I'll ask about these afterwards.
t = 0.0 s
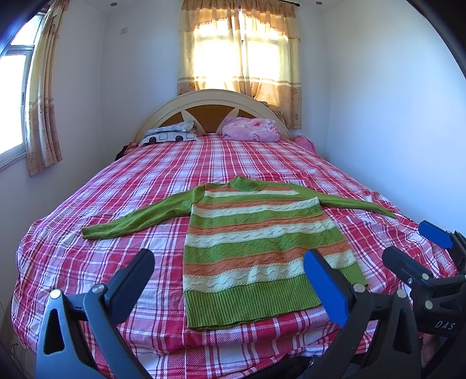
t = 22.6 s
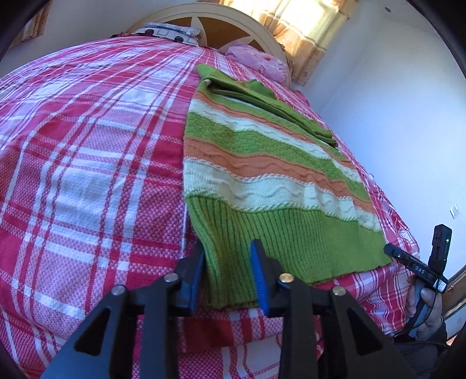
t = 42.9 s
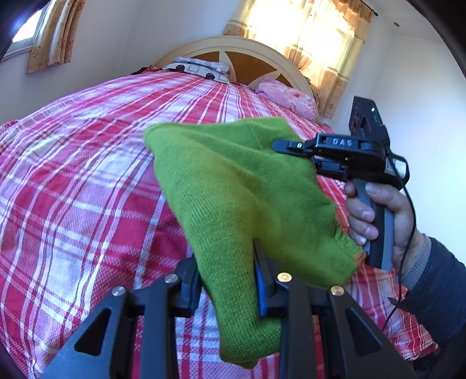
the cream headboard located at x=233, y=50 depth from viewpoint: 1.3 m
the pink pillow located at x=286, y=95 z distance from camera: 1.3 m
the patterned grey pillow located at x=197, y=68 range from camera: 1.2 m
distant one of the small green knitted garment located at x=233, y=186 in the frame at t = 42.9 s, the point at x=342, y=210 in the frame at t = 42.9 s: the point at x=342, y=210 in the frame at t = 42.9 s
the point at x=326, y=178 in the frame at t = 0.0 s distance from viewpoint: 0.8 m
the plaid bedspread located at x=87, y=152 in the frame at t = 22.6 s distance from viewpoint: 0.1 m
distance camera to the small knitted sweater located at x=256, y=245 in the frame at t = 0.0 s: 0.4 m
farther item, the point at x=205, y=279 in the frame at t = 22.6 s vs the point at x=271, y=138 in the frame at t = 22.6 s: the point at x=271, y=138 in the frame at t = 22.6 s
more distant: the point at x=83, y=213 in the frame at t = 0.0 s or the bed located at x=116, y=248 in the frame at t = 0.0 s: the point at x=83, y=213 in the frame at t = 0.0 s
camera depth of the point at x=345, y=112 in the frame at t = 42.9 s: 1.6 m
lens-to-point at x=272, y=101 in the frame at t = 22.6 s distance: 0.4 m
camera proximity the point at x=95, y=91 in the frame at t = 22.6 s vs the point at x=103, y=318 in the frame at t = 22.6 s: the point at x=103, y=318 in the frame at t = 22.6 s
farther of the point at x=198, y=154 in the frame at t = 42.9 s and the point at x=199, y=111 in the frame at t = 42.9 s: the point at x=199, y=111 in the frame at t = 42.9 s
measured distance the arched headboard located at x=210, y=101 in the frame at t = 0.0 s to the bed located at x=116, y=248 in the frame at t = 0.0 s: 1.8 m
